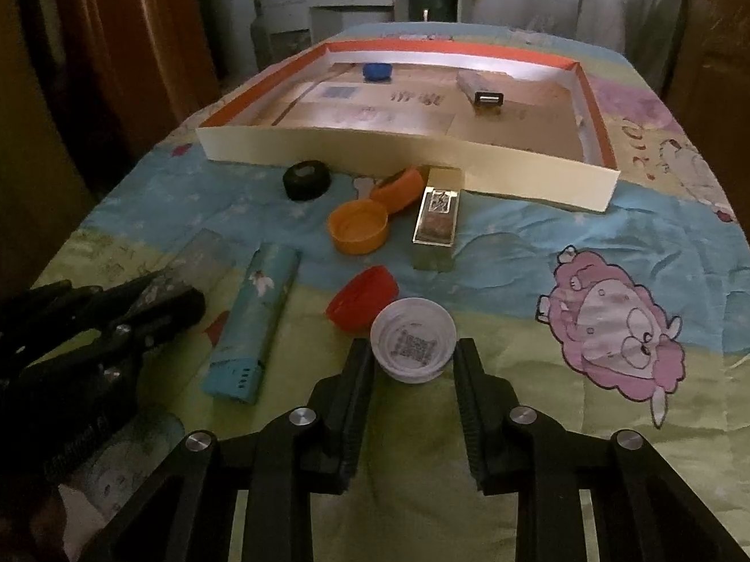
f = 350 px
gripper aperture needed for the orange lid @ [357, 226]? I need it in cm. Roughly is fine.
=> 3 cm
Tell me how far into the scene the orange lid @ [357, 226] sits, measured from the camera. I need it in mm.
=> 175 mm
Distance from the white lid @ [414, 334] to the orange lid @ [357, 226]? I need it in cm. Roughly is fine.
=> 8 cm
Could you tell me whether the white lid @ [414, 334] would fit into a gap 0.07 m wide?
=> yes
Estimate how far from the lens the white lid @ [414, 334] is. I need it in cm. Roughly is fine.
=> 12 cm
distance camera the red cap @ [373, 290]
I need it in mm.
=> 136 mm
